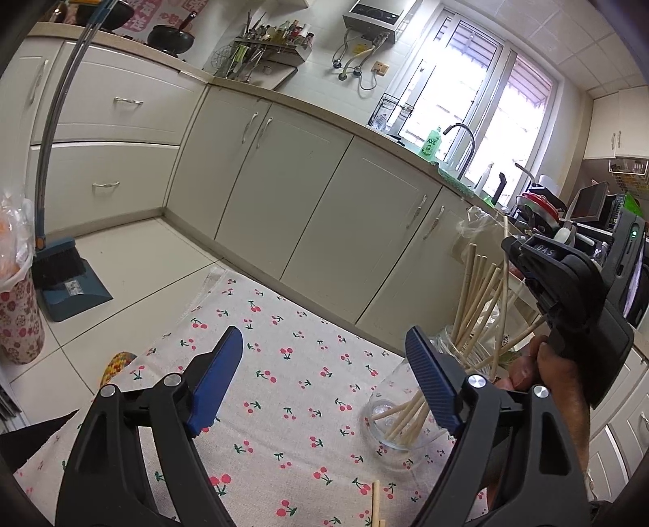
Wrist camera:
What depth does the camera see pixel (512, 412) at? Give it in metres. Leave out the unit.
0.052

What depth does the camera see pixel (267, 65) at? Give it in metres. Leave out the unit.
1.185

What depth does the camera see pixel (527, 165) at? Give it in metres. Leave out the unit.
1.186

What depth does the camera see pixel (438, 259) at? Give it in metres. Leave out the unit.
0.885

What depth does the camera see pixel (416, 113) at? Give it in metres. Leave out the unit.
1.321

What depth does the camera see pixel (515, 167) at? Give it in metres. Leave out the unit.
1.226

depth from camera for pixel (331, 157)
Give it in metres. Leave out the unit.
0.882

